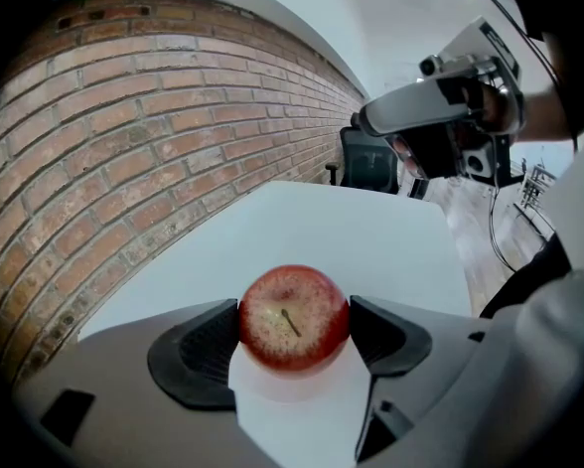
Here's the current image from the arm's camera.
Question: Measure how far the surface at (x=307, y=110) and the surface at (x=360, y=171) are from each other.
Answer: The distance is about 0.588 meters.

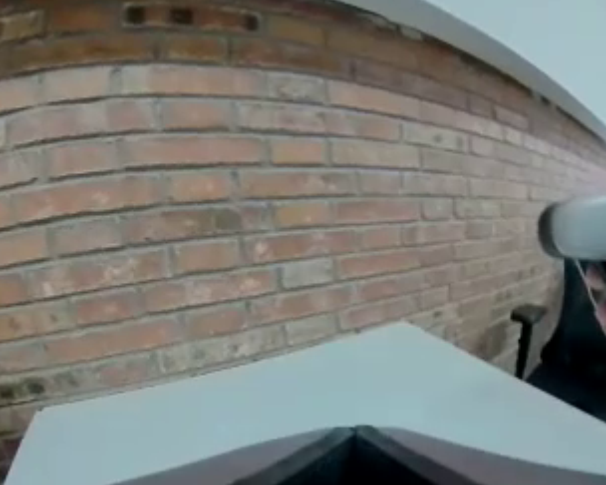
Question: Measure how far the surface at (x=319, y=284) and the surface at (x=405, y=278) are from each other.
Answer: The distance is about 0.206 meters.

